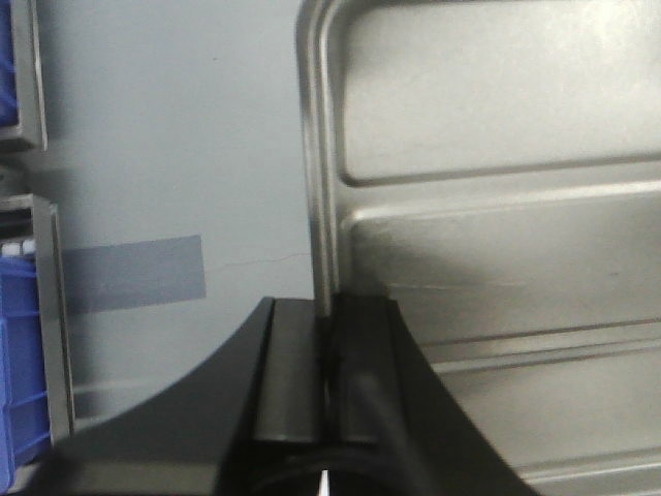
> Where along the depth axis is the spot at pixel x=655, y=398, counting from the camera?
13.9 cm from the camera.
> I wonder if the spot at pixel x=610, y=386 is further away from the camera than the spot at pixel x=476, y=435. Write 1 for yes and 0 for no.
1
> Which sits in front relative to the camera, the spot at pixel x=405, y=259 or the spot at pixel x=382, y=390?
Looks like the spot at pixel x=382, y=390.
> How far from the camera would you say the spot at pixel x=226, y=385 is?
Close to 7.5 cm.
